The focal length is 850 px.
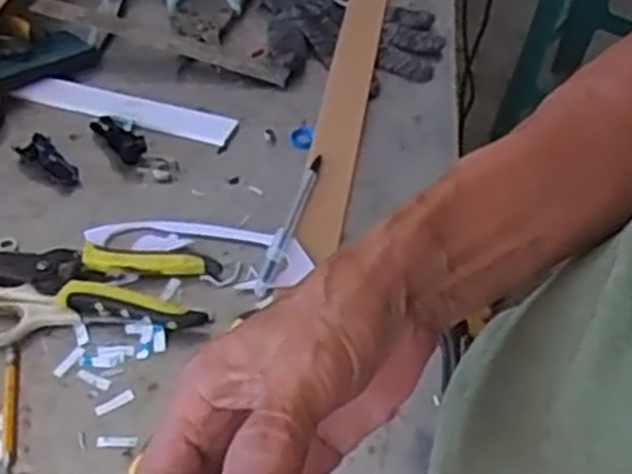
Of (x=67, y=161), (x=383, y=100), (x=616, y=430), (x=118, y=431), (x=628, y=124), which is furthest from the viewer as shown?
(x=383, y=100)

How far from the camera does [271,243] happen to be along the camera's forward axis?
2.092 ft

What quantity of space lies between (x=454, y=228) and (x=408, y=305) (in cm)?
3.9

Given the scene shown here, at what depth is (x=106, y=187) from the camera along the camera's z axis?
68.7cm

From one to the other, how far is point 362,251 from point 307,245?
1.046 feet

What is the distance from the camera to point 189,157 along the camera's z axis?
2.335 feet

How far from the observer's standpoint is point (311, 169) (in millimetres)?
691

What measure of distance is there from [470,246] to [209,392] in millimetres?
121

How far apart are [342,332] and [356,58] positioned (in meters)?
0.539

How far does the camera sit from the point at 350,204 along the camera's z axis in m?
0.684

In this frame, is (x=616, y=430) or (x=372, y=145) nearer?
(x=616, y=430)

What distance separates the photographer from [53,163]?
2.284 feet

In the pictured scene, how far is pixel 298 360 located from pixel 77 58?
0.578 meters

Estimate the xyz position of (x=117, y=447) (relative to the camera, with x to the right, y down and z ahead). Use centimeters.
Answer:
(-12.2, 12.8, 54.3)

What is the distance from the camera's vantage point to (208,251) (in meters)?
0.645

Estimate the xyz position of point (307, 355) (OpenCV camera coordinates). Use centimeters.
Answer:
(-0.3, 3.9, 29.5)

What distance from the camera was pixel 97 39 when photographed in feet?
2.657

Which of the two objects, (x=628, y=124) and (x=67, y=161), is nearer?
(x=628, y=124)

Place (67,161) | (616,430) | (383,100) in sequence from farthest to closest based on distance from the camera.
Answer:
1. (383,100)
2. (67,161)
3. (616,430)

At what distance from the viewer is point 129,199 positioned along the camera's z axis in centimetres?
68.3

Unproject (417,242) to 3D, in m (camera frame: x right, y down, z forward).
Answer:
(0.041, 0.001, 0.342)

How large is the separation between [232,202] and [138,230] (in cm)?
7.7

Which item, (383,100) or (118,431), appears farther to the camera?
(383,100)
